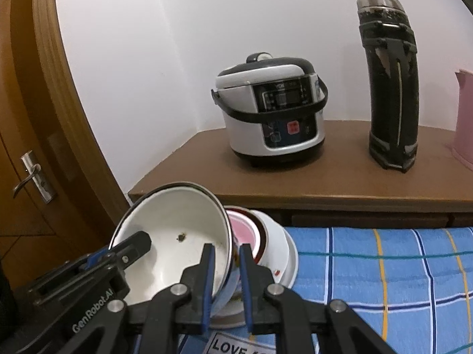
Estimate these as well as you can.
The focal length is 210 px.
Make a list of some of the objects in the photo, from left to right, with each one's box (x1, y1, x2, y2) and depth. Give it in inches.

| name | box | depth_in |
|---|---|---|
| white plate | [210, 228, 299, 329] | 8.3 |
| white rice cooker | [212, 52, 328, 164] | 12.3 |
| white plate | [251, 210, 290, 283] | 9.7 |

